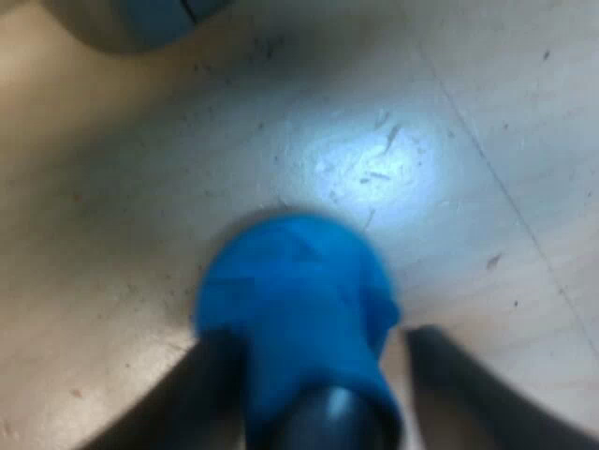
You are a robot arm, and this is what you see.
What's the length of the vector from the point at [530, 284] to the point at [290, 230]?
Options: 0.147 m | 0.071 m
0.071 m
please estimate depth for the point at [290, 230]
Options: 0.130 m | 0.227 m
0.130 m
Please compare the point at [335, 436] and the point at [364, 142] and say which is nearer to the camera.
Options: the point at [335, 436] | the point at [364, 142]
the point at [335, 436]
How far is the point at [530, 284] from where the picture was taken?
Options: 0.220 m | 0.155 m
0.155 m
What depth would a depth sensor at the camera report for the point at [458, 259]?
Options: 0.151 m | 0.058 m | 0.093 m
0.151 m
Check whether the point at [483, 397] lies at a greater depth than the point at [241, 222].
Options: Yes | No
No
